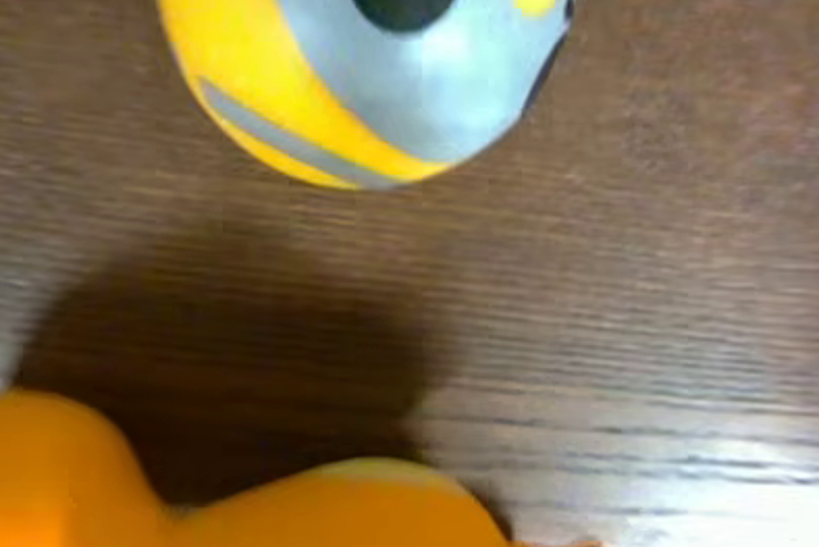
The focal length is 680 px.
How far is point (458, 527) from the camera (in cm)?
11.6
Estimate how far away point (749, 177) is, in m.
0.135
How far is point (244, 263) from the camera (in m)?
0.144
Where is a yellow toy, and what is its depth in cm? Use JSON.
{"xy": [362, 75], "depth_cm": 8.0}
